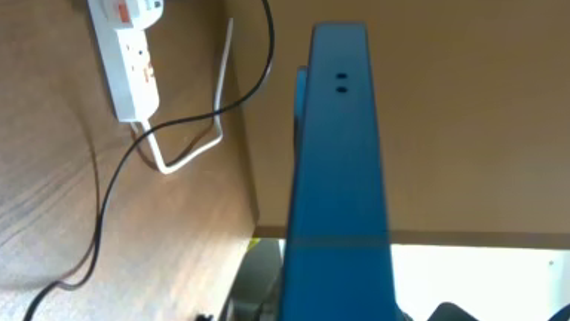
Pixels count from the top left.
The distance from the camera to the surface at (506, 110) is 32.8 in.
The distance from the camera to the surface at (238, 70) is 36.8 in.
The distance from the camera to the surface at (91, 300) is 19.8 in.
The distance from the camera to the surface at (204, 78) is 30.7 in.
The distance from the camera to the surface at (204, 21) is 30.8 in.
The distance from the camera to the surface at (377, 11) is 32.0 in.
